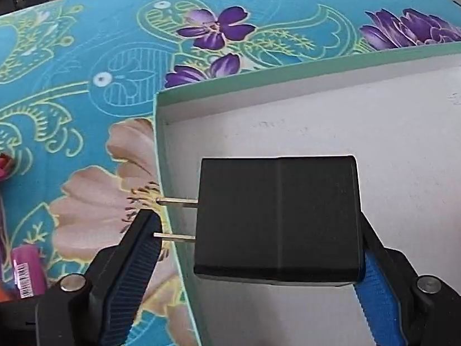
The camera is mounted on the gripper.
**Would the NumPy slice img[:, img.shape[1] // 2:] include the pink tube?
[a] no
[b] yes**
a

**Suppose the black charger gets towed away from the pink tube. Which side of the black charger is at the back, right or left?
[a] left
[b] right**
a

